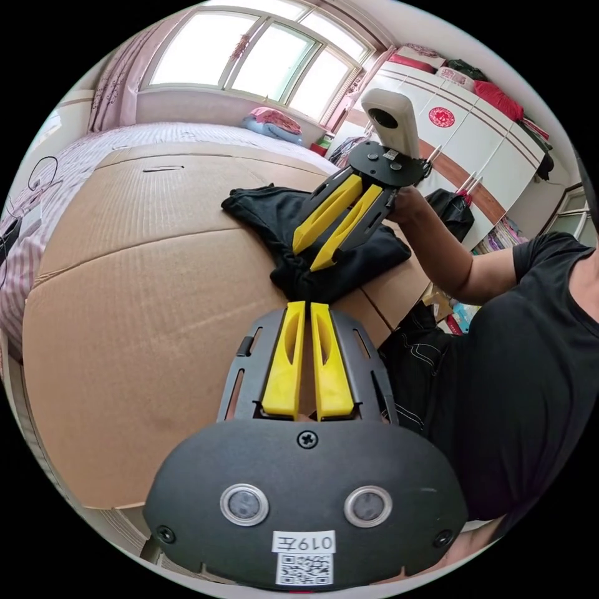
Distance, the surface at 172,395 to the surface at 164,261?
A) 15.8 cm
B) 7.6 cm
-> A
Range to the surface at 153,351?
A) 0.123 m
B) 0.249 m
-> A
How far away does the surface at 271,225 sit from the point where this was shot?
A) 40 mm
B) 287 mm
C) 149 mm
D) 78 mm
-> B
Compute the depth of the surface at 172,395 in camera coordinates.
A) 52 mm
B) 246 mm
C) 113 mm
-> C
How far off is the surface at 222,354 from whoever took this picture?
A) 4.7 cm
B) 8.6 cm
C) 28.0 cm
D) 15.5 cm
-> D
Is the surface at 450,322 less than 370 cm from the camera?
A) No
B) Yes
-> B
